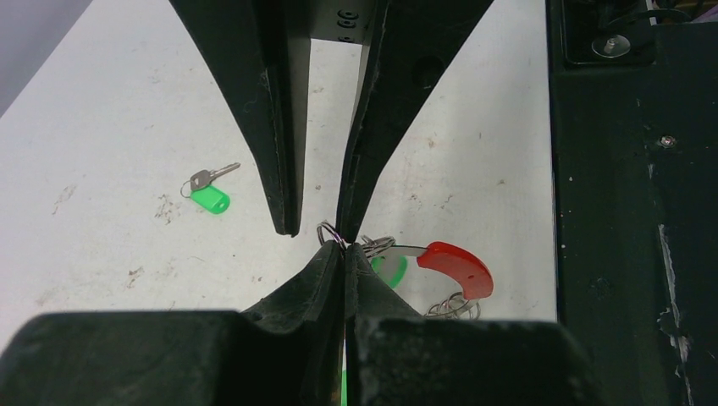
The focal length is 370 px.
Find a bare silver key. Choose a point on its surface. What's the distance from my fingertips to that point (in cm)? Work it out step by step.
Where the fingertips would meet: pixel (344, 249), depth ≈ 14.9 cm
Bare silver key: pixel (202, 178), depth ≈ 36.9 cm
Forward = object depth − fingertip depth = 36.9 − 14.9 = 22.0 cm
Right of the fingertips ≈ -15.1 cm
Down from the fingertips ≈ -4.7 cm
Total distance = √(forward² + right² + down²) = √(22.0² + (-15.1)² + (-4.7)²) = 27.1 cm
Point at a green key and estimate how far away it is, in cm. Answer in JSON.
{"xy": [210, 198], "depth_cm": 35.3}
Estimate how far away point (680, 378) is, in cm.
21.2
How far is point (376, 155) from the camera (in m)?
0.111
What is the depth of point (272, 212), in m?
0.131
